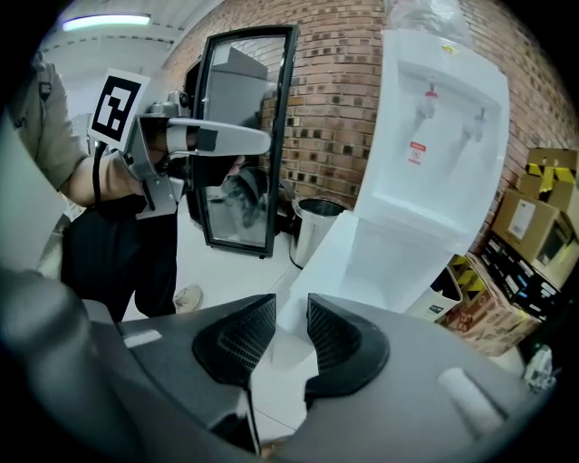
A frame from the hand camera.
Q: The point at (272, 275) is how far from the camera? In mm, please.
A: The depth is 616 mm.
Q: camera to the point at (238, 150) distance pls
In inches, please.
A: I'd estimate 4.7 in.
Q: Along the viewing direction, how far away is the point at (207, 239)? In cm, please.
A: The point at (207, 239) sits about 66.0 cm away.
